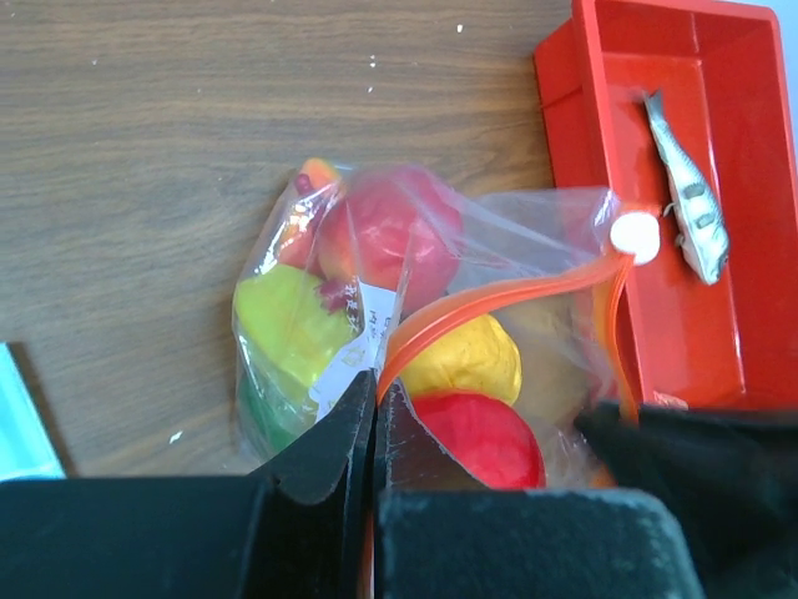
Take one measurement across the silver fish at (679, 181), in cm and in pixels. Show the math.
Actual size ≈ 21.0 cm
Endpoints: (644, 96), (720, 278)
Size in pixels = √((720 − 644)² + (278 − 96)²) = 197 px
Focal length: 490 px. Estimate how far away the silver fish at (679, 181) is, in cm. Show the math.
Distance from the camera = focal length × actual size / size in pixels = 490 × 21.0 / 197 = 52.2 cm
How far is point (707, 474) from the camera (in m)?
0.16
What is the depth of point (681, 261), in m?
0.53
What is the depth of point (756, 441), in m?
0.18
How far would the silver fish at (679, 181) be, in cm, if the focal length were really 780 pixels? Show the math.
Distance from the camera = focal length × actual size / size in pixels = 780 × 21.0 / 197 = 83.1 cm
